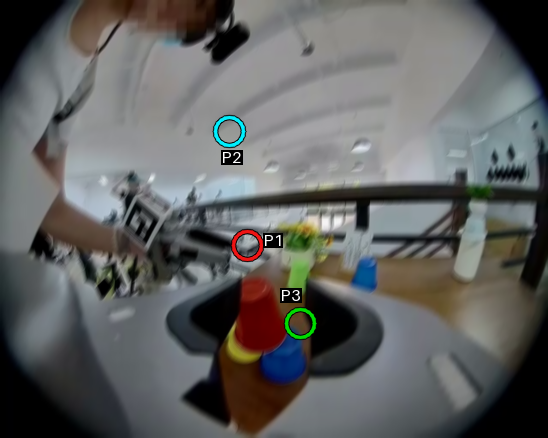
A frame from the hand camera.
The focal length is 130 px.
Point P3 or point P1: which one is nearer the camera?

Point P3 is the nearer one.

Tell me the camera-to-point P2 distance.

Maybe 151.4 inches.

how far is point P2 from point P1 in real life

The distance is about 166.7 inches.

